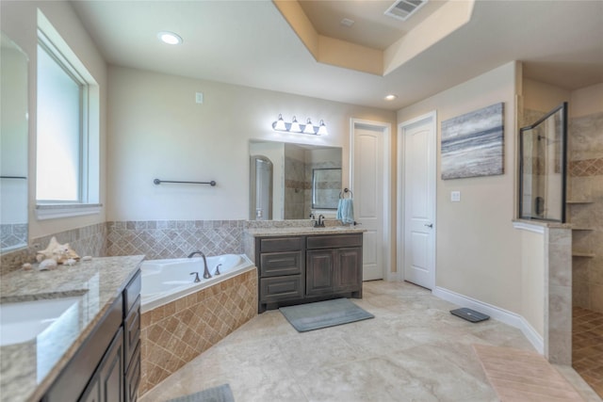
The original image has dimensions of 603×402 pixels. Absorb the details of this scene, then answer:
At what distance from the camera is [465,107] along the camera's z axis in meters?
3.05

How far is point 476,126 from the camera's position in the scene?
2.90 metres

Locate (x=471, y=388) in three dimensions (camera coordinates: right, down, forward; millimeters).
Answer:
(1077, 1187, 1724)

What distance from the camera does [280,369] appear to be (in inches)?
74.9

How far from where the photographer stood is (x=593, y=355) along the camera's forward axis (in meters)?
2.11

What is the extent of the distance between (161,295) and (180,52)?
6.83ft

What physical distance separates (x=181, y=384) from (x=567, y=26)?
376 centimetres

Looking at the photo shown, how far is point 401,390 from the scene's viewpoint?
170cm

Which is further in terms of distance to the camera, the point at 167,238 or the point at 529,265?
the point at 167,238

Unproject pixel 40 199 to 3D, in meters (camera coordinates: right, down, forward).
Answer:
(-1.68, -0.01, 1.75)

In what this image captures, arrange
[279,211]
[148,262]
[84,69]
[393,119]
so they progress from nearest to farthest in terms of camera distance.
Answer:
1. [84,69]
2. [148,262]
3. [279,211]
4. [393,119]

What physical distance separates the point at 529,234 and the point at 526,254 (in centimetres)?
20

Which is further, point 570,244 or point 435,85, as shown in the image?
point 435,85

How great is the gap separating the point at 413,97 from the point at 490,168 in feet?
4.48

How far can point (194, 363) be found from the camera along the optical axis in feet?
6.37

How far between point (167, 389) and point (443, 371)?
5.99 feet

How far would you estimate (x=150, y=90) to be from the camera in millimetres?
2844

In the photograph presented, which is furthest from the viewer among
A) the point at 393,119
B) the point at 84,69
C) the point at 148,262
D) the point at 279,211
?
the point at 393,119

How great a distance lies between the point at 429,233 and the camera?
3574 millimetres

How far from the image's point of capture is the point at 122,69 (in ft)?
9.00

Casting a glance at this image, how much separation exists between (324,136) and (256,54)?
144 cm

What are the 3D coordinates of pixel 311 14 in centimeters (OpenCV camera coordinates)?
(9, -161, 234)

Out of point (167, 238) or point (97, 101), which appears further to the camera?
point (167, 238)
